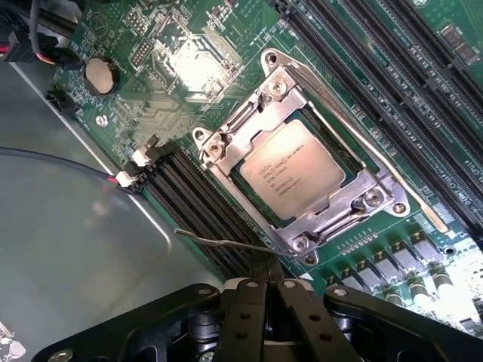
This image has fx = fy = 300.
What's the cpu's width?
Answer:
0.04 m
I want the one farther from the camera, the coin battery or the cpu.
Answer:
the coin battery
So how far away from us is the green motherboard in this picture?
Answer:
0.16 m
